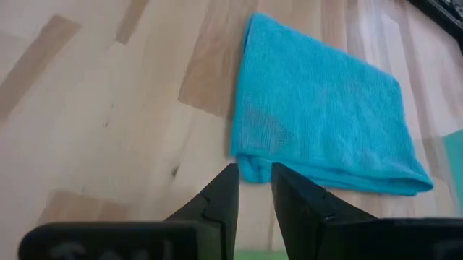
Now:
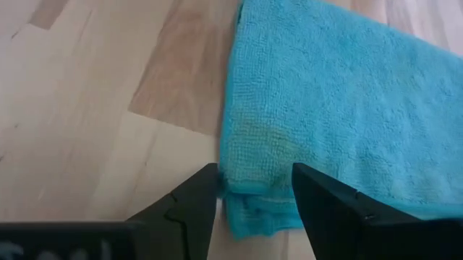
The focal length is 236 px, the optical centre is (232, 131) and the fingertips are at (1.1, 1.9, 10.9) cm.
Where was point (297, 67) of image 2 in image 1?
[284, 78]
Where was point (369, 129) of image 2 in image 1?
[330, 122]
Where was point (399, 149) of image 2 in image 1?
[349, 137]
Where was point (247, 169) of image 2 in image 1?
[251, 140]
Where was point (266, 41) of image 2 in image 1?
[264, 59]
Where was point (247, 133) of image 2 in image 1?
[250, 118]
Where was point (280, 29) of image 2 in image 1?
[273, 52]
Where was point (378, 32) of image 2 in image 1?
[338, 56]
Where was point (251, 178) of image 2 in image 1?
[254, 145]
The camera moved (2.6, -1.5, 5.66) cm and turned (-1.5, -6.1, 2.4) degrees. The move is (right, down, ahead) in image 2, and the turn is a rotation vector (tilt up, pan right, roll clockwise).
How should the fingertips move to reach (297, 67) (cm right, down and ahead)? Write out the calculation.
Same point in image 1: (284, 78)
Lens distortion: small
With the camera's turn undone = (284, 78) rotated by (1.5, 6.1, -2.4) degrees = (309, 67)
Disparity in x = 309 - 297 = 12 px
Pixels from centre = 309 - 232 = 77 px
Depth = (focal length * move right - pixels from centre * move ahead) / disparity = (236 * 2.6 - 77 * 5.66) / 12 = (613.6 - 435.82) / 12 = 177.78 / 12 = 14.8 cm
Right of the camera = (x - centre x) * depth / focal length = (297 - 232) * 14.8 / 236 = 4.1 cm
Down from the camera = (y - centre y) * depth / focal length = (67 - 131) * 14.8 / 236 = -4.0 cm
From the fingertips = (right, down, depth) - fingertips = (4.1, -4.0, 14.8) - (1.1, 1.9, 10.9) = (3.0, -5.9, 3.9) cm
Would closing now pinch that exact spot? no
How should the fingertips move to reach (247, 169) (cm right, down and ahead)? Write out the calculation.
Same point in image 1: (251, 140)
Lens distortion: small
With the camera's turn undone = (251, 140) rotated by (1.5, 6.1, -2.4) degrees = (277, 133)
Disparity in y = 133 - 169 = -36 px
Pixels from centre = 133 - 131 = 2 px
Depth = (focal length * move down - pixels from centre * move ahead) / disparity = (236 * (-1.5) - 2 * 5.66) / (-36) = (-354 - 11.32) / (-36) = -365.32 / (-36) = 10.1 cm
Right of the camera = (x - centre x) * depth / focal length = (247 - 232) * 10.1 / 236 = 0.6 cm
Down from the camera = (y - centre y) * depth / focal length = (169 - 131) * 10.1 / 236 = 1.6 cm
From the fingertips = (right, down, depth) - fingertips = (0.6, 1.6, 10.1) - (1.1, 1.9, 10.9) = (-0.5, -0.3, -0.8) cm
Would closing now pinch that exact spot? yes
